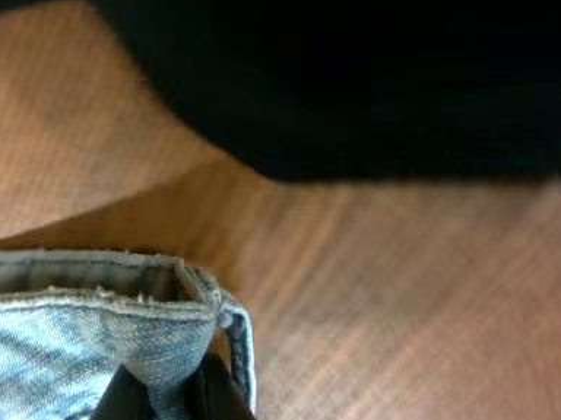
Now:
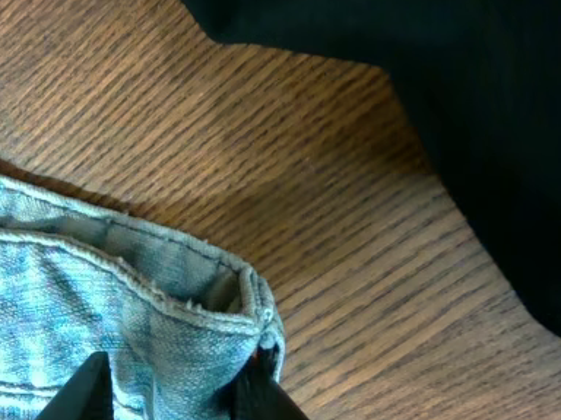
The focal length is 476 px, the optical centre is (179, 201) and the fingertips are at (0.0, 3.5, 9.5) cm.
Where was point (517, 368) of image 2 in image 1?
[427, 231]
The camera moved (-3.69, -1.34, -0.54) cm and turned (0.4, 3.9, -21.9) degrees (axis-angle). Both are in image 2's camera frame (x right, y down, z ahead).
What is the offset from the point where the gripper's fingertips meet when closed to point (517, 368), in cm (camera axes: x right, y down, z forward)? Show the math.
Same point in image 1: (427, 231)
Lens distortion: small
Corrected for the turn = (427, 231) rotated by (-0.4, -3.9, 21.9) degrees = (360, 315)
Shift in x = 360 - 517 = -157 px
Pixels from centre = 360 - 179 = 181 px
Depth = (focal length * move right - pixels from centre * move ahead) / shift = (476 * (-3.69) - 181 * (-0.54)) / (-157) = (-1756.44 - (-97.74)) / (-157) = -1658.7 / (-157) = 10.6 cm
Right of the camera = (x - centre x) * depth / focal length = (517 - 179) * 10.6 / 476 = 7.5 cm
Down from the camera = (y - centre y) * depth / focal length = (368 - 201) * 10.6 / 476 = 3.7 cm
Offset = (right, down, depth) - fingertips = (7.5, 3.7, 10.6) - (0.0, 3.5, 9.5) = (7.5, 0.2, 1.1) cm
If I closed now, would that point be between the fingertips? no
